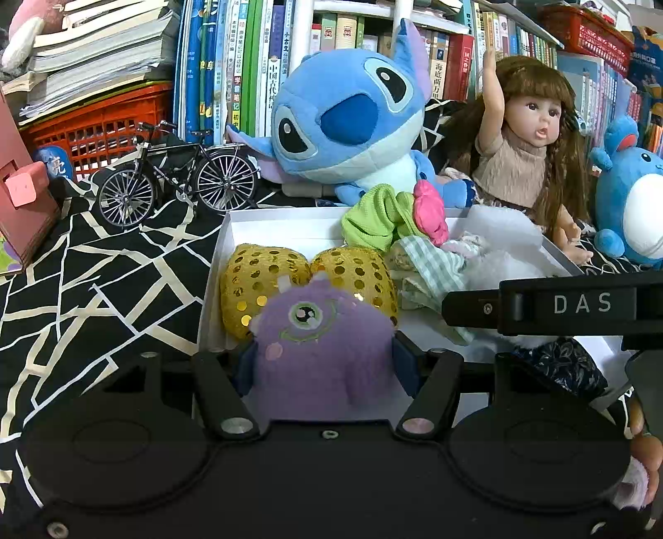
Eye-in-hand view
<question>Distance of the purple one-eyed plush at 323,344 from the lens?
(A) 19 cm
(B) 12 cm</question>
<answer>B</answer>
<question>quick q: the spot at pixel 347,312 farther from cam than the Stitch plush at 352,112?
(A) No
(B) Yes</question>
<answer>A</answer>
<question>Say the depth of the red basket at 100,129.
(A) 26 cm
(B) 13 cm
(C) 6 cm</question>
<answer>A</answer>
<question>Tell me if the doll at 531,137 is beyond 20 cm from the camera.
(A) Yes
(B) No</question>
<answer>A</answer>
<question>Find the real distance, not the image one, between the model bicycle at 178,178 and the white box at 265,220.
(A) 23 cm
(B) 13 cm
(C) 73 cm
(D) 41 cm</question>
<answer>B</answer>
